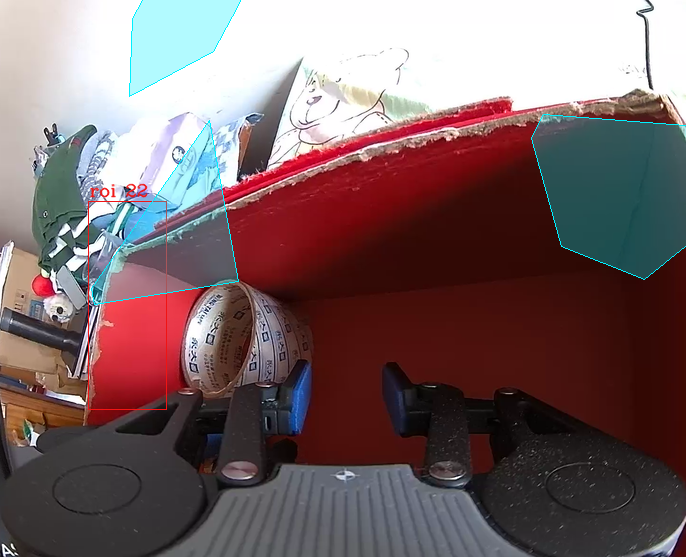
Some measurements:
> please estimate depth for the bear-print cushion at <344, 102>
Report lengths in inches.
13.4 in.
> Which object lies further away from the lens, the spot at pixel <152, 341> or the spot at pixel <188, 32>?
The spot at pixel <188, 32>.
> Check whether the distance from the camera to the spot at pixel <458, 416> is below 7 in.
Yes.
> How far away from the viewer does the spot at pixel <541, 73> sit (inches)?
9.0 in.
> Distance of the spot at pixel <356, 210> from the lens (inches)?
5.5 in.
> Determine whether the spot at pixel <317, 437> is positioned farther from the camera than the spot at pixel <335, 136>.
No.
